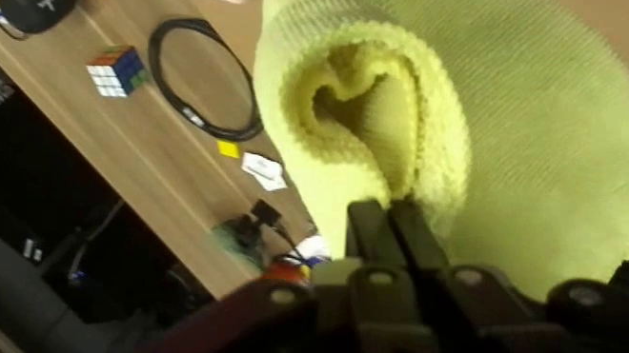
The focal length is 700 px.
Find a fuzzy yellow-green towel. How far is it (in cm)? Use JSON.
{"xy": [448, 98], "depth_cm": 15.5}
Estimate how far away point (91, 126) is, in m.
1.325
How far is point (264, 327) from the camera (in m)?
0.110
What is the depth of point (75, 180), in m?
2.673
